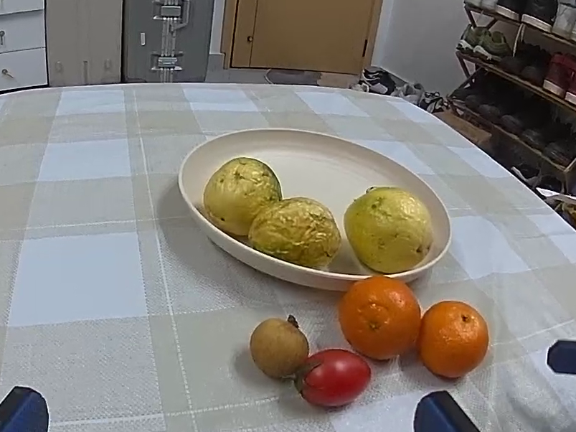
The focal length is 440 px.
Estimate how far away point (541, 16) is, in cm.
124.9
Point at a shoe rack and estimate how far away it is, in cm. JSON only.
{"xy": [543, 49], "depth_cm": 139.4}
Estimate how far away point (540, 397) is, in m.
0.243
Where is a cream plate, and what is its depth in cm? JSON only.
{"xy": [313, 157], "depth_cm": 45.2}
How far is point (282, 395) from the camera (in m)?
0.237
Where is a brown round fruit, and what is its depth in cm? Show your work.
Pixel: (279, 345)
Opposite edges: (258, 368), (298, 328)
Size in the image = sqrt((298 - 258)^2 + (368 - 328)^2) = 57 px
Actual size ≈ 3.1 cm
Depth = focal length * actual size / size in the image = 440 * 3.1 / 57 = 23.9 cm
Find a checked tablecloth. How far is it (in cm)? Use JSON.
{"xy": [12, 257], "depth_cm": 30.2}
